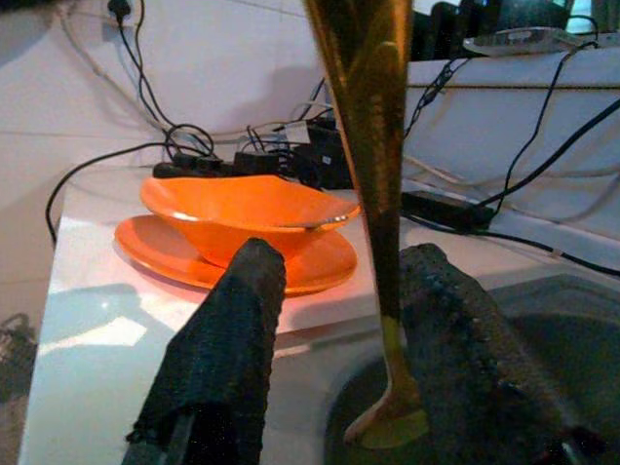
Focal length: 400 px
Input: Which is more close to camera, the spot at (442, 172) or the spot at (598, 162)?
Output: The spot at (598, 162)
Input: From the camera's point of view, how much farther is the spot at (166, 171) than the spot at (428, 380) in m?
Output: 0.552 metres
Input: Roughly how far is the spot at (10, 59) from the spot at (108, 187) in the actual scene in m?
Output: 0.268 metres
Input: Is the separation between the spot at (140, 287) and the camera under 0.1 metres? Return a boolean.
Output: False
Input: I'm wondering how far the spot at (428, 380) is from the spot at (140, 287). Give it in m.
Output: 0.279 metres
